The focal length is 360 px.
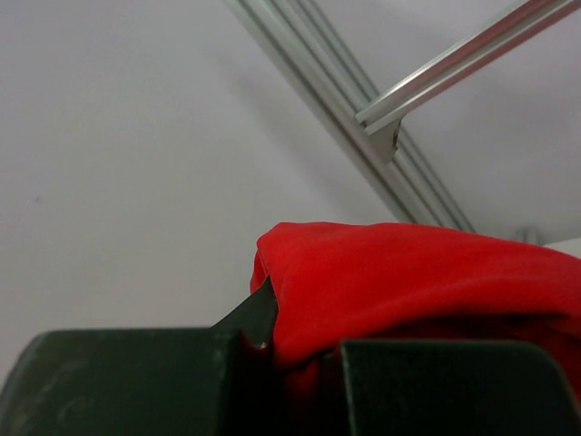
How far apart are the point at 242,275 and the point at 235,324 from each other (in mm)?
316

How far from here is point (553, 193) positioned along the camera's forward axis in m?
0.686

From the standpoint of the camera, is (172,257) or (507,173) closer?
(172,257)

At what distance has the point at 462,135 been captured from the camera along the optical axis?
69.6 cm

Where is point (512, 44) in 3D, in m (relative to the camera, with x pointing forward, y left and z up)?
(0.307, -0.190, 0.152)

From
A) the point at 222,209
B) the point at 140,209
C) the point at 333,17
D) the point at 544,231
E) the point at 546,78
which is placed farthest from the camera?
the point at 544,231

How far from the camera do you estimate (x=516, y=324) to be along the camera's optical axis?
0.232 feet

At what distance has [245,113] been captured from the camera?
1.538 ft

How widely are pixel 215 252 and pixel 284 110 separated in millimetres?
242

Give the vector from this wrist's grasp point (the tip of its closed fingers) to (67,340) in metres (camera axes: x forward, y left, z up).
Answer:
(-0.115, 0.023, 0.007)

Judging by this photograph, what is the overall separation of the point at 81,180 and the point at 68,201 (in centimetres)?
2.3

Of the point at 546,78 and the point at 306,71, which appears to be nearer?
the point at 306,71

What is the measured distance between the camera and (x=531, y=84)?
59.3 centimetres

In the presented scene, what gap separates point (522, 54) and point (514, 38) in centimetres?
34.2

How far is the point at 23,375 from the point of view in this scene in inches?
1.27

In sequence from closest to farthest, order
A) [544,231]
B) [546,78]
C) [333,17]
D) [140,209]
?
[140,209], [546,78], [333,17], [544,231]

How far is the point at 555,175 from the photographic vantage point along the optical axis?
0.666 m

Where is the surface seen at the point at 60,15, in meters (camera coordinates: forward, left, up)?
(0.351, 0.235, 0.202)

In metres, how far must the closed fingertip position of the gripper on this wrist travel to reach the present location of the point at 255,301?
0.056

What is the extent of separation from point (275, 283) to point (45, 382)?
0.217 ft

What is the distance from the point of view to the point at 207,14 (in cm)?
46.6

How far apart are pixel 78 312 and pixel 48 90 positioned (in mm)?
205

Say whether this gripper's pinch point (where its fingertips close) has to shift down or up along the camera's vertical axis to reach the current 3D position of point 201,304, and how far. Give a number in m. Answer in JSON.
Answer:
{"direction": "down", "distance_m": 0.066}

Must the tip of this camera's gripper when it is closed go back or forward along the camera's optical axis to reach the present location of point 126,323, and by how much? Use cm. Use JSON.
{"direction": "forward", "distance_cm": 15.5}

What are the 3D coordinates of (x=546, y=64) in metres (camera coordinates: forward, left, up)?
(0.566, -0.406, 0.249)

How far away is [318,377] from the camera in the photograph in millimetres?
51

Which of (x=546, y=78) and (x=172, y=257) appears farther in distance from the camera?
(x=546, y=78)
